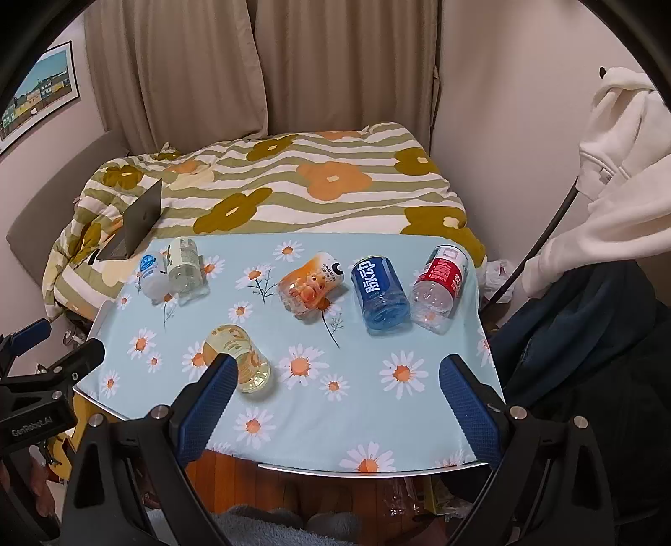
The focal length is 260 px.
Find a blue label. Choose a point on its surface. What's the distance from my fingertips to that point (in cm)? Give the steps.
Where the fingertips would meet: pixel (338, 357), depth ≈ 12.9 cm
Blue label: pixel (369, 274), depth ≈ 34.6 cm
Forward = object depth − fingertip depth = 34.6 − 12.9 = 21.7 cm
Right of the fingertips ≈ 4.4 cm
Down from the fingertips ≈ -5.3 cm
Straight-line distance = √(forward² + right² + down²) = √(21.7² + 4.4² + (-5.3)²) = 22.8 cm
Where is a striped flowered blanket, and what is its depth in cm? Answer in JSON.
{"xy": [369, 181], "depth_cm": 92.2}
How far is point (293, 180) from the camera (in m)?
0.89
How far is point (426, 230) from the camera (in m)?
0.59
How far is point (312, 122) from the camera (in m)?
1.35
